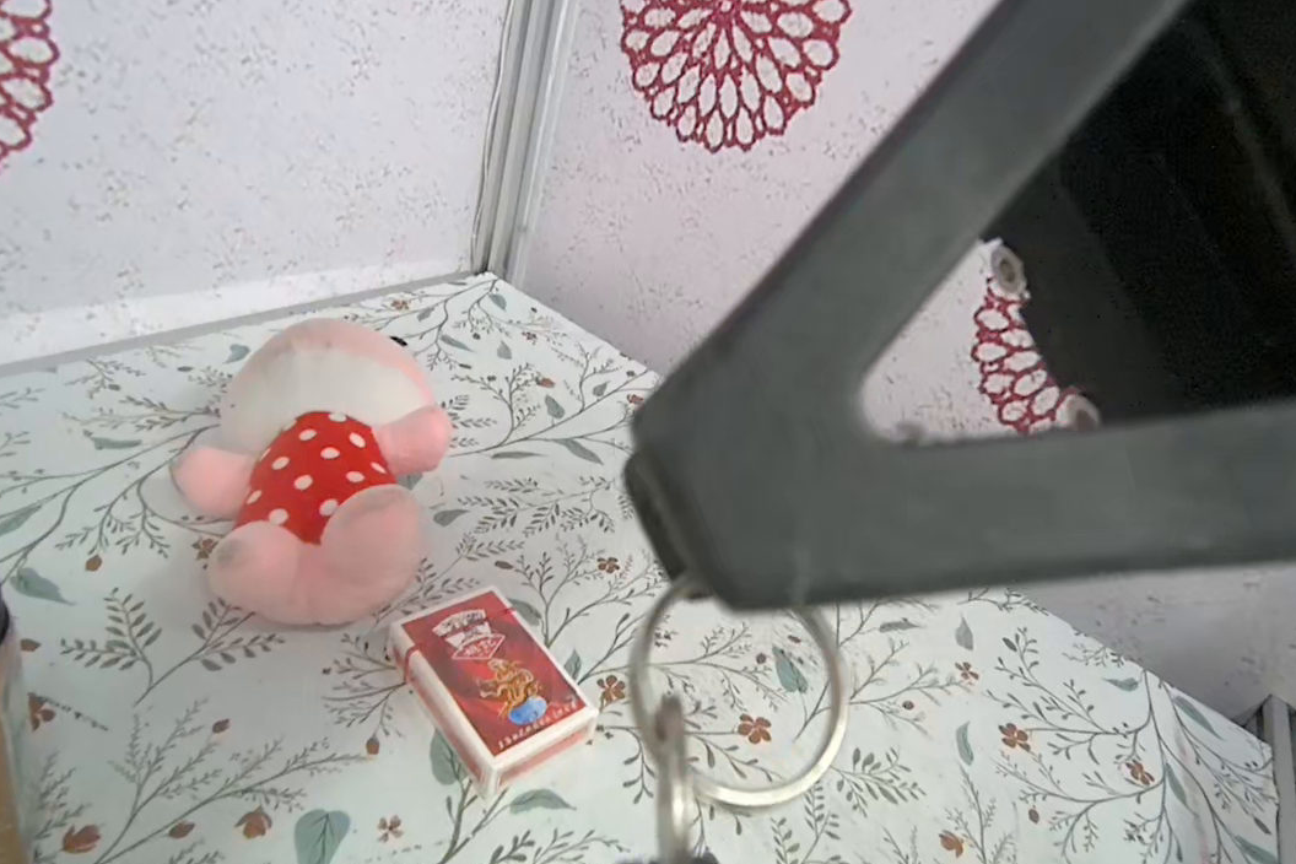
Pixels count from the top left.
Which side should I shove the pink plush toy from, left or right, so it slides out of the frame across the closer side edge?
Answer: right
Which half of the photo should I crop off to remove the pink plush toy, left or right?
Answer: left
